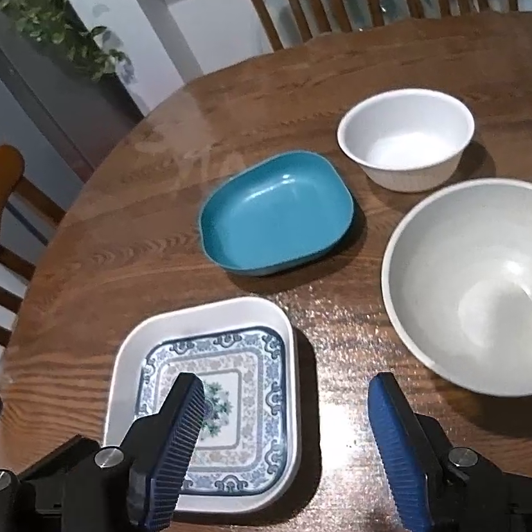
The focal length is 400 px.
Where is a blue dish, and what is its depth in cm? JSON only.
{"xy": [277, 214], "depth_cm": 35.1}
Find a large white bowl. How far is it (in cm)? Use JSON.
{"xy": [502, 286], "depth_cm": 23.7}
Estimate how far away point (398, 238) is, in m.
0.227
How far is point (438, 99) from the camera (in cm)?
31.1
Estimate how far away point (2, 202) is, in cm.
51.4
